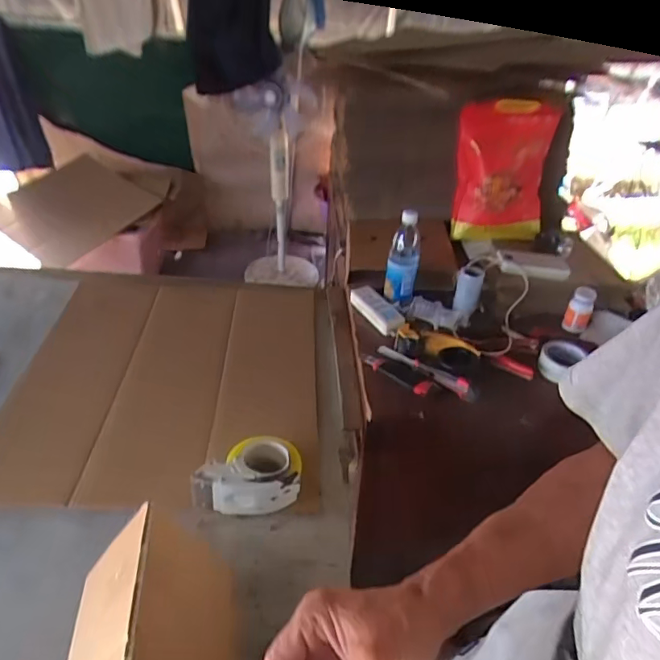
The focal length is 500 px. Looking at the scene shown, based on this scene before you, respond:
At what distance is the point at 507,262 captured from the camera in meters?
1.137

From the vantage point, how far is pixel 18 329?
1188mm

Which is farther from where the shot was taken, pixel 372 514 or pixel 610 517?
pixel 372 514

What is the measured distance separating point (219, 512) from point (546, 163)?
102.2cm

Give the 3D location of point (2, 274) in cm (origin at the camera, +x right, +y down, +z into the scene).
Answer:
(-90.7, -15.5, 139.8)

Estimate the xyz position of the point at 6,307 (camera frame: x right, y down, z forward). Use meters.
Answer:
(-0.821, -0.058, 1.281)

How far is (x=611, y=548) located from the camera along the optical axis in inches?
12.04

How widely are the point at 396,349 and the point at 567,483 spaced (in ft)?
1.977

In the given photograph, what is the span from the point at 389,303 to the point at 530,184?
44.2 cm

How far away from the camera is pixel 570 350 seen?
3.285 feet

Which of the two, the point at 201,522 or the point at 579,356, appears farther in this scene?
the point at 579,356

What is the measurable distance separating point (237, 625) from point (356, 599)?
1.283 ft

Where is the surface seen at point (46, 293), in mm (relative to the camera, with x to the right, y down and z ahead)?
(-756, -98, 1344)

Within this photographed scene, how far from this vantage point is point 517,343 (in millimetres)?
1033

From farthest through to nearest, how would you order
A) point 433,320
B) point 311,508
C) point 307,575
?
point 433,320
point 311,508
point 307,575

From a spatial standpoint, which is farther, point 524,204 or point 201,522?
point 524,204

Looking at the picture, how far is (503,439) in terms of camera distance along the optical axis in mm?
939

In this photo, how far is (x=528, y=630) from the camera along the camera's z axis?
1.538ft

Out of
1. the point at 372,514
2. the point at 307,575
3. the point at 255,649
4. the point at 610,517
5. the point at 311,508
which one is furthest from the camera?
the point at 372,514

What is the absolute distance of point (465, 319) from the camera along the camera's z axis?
3.694 ft

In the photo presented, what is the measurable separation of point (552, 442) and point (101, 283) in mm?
1132

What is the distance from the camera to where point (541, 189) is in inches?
47.23

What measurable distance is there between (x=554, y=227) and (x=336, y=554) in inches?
36.61
